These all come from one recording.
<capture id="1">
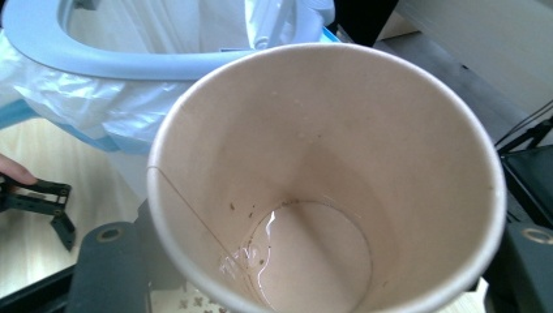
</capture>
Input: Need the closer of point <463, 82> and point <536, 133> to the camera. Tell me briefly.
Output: Point <536, 133>.
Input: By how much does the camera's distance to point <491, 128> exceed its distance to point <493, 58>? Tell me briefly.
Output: Roughly 24 cm.
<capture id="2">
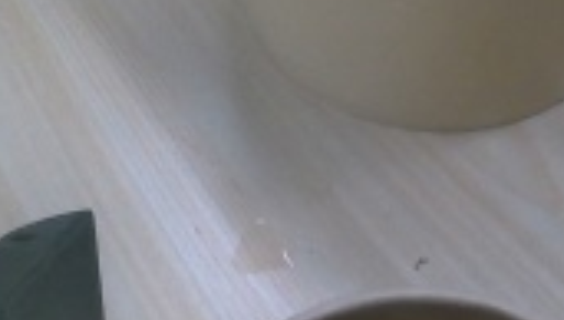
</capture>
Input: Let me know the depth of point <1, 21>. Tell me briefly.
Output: I'd say 25 cm.
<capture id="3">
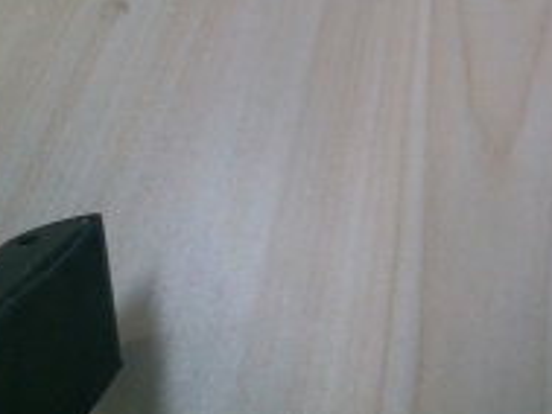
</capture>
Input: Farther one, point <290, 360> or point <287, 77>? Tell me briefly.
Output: Point <287, 77> is the more distant one.
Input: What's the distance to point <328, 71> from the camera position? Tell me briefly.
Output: 12 cm.
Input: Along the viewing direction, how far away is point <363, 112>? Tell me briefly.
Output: That's 12 cm.
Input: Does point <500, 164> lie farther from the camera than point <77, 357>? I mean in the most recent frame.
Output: yes
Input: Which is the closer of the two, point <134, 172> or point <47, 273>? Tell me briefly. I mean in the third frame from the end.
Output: Point <134, 172> is closer.
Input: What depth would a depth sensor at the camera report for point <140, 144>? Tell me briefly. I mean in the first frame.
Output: Its depth is about 19 cm.
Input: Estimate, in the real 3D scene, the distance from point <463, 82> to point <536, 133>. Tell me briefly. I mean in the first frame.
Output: Roughly 103 cm.
